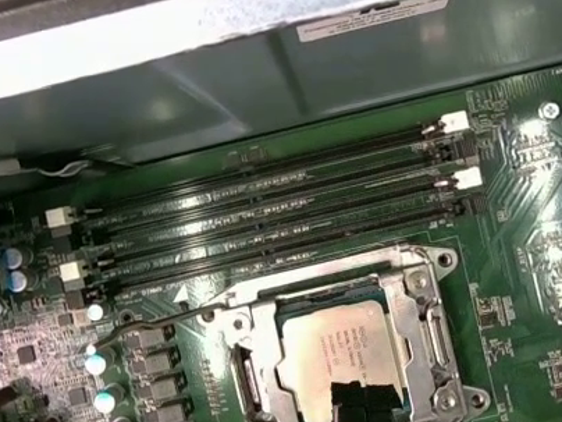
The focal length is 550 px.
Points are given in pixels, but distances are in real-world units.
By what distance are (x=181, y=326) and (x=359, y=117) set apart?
0.11 meters

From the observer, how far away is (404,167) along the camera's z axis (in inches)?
8.10

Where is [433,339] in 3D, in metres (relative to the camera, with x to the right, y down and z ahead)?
(0.057, 0.048, 0.204)

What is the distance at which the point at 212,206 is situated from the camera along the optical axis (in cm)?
21.7

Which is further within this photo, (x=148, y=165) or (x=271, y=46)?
(x=148, y=165)

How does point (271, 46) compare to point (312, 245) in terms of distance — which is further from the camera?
point (312, 245)

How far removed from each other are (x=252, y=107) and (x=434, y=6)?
0.236 feet

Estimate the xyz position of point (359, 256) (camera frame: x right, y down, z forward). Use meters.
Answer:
(0.030, 0.018, 0.210)

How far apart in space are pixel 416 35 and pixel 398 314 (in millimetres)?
112

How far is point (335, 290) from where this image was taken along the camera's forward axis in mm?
209

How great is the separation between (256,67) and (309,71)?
21 millimetres

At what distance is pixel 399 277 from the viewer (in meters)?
0.20

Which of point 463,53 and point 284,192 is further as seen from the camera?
point 284,192

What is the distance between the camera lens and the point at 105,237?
0.719 ft

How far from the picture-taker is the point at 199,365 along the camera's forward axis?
220 millimetres

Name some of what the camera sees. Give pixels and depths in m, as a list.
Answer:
- cpu cover [422, 327]: 0.203 m

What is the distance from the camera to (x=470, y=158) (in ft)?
0.64

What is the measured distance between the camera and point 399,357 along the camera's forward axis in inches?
8.02
